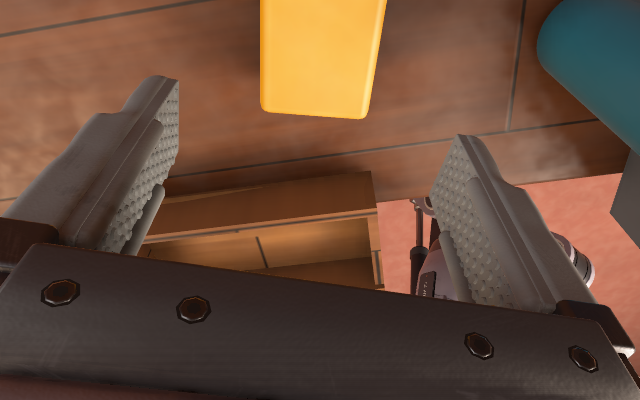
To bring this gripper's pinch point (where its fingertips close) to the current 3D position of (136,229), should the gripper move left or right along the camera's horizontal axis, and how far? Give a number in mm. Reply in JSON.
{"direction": "left", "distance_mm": 47}

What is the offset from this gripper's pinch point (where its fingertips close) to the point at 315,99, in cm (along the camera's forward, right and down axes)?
(11.5, -0.1, -4.2)

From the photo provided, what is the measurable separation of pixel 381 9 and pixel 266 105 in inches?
3.47

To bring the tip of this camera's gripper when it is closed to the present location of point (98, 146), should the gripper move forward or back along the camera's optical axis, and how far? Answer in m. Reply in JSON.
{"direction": "back", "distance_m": 0.052}

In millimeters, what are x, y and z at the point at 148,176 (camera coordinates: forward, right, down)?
(118, -47, -7)

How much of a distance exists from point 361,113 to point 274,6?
0.269 feet

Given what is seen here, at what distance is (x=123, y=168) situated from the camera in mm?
98

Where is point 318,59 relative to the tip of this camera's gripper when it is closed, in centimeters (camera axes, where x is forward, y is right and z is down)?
(9.9, 0.1, -6.2)

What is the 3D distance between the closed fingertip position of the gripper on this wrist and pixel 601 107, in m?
0.170

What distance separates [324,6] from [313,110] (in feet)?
0.204

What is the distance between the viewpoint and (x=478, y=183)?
0.126 m

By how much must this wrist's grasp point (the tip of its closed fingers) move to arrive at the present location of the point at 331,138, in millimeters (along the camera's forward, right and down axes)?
(189, 11, -28)

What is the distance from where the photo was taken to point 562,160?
354 millimetres

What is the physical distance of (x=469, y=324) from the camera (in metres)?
0.069

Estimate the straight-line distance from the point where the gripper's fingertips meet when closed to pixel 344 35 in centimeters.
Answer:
11.7

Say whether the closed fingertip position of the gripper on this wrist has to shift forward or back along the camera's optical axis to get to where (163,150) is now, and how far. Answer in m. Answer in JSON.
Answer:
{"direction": "back", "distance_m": 0.019}

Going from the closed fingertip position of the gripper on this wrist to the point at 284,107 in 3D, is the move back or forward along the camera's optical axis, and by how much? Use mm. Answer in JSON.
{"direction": "forward", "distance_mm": 118}

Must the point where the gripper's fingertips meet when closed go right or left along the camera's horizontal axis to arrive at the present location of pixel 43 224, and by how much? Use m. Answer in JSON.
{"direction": "left", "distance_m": 0.048}

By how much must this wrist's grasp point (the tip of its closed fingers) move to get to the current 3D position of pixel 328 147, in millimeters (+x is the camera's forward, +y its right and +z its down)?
(194, 9, -22)

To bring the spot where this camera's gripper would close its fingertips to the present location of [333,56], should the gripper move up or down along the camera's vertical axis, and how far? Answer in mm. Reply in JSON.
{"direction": "up", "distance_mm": 63}
